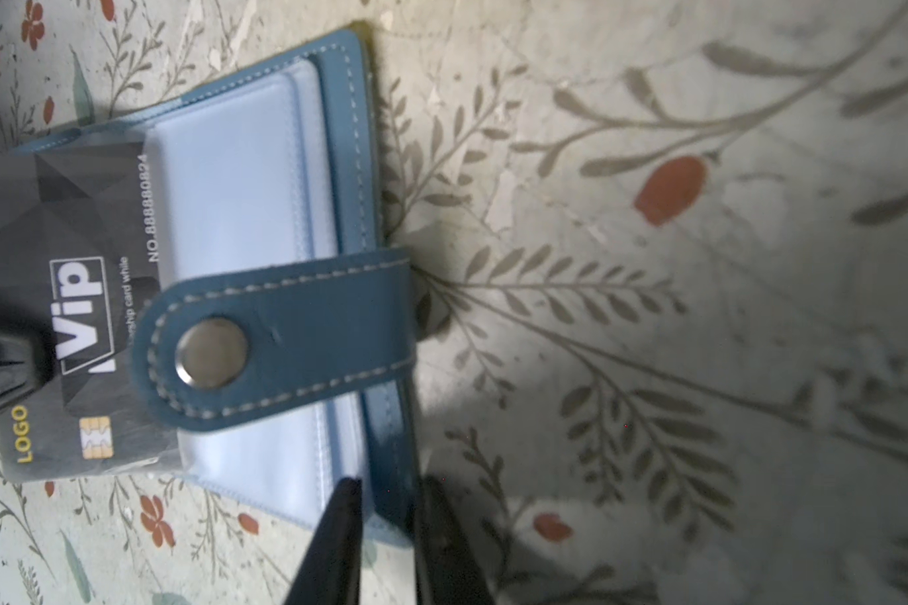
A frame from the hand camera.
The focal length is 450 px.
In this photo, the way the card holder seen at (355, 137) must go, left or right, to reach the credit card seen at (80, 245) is left.
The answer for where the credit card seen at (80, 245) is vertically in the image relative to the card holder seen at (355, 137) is down.
